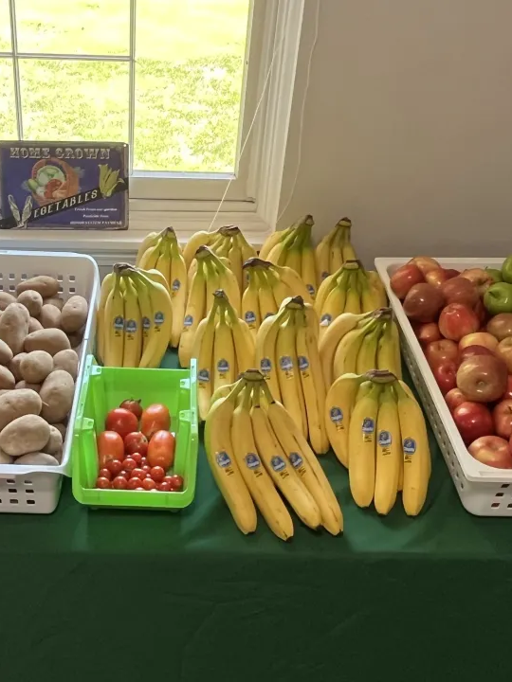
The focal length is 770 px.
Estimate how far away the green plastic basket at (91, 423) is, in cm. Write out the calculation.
Edge pixels: (134, 368), (134, 508)
True size ≈ 21.6 cm
Size in the image = 508 - 368 = 140 px
Depth = focal length · true size / size in the image = 770 · 21.6 / 140 = 118.8 cm
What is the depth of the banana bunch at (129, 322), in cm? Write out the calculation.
Edge pixels: (131, 265), (131, 368)
True size ≈ 19.0 cm
Size in the image = 368 - 265 = 103 px
Depth = focal length · true size / size in the image = 770 · 19.0 / 103 = 142.0 cm
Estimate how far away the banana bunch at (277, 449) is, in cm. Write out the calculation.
Edge pixels: (250, 369), (333, 535)
True size ≈ 28.4 cm
Size in the image = √((333 - 250)² + (535 - 369)²) = 186 px
Depth = focal length · true size / size in the image = 770 · 28.4 / 186 = 117.6 cm
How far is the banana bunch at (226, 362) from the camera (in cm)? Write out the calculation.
Edge pixels: (221, 289), (202, 420)
True size ≈ 23.1 cm
Size in the image = √((221 - 202)² + (420 - 289)²) = 132 px
Depth = focal length · true size / size in the image = 770 · 23.1 / 132 = 134.8 cm
